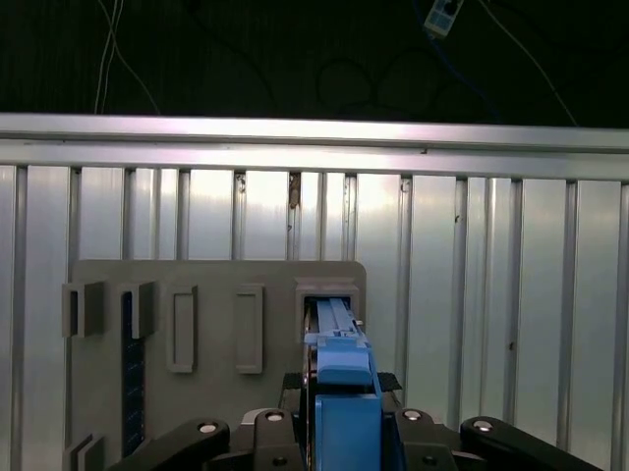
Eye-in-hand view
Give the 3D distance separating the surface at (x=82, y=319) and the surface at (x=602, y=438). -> ~37.6 centimeters.
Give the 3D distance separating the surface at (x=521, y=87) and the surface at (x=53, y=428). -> ~128.7 centimeters.
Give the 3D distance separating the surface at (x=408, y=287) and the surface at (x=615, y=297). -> ~15.3 centimeters.
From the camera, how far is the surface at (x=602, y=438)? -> ~28.2 centimeters.
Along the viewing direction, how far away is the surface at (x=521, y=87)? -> ~111.5 centimeters.
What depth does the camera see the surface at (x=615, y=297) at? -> ~28.2 centimeters.
